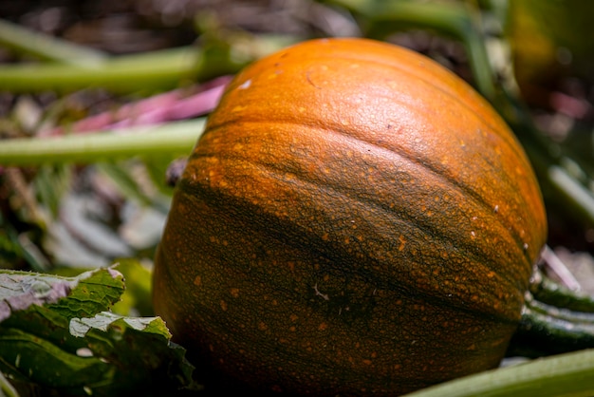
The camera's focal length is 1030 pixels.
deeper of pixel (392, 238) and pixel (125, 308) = pixel (125, 308)
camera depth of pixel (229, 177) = 550 millimetres
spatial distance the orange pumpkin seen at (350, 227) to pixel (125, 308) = 205 millimetres
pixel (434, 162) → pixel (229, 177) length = 109 millimetres
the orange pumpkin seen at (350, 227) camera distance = 529 millimetres
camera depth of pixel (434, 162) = 544 millimetres
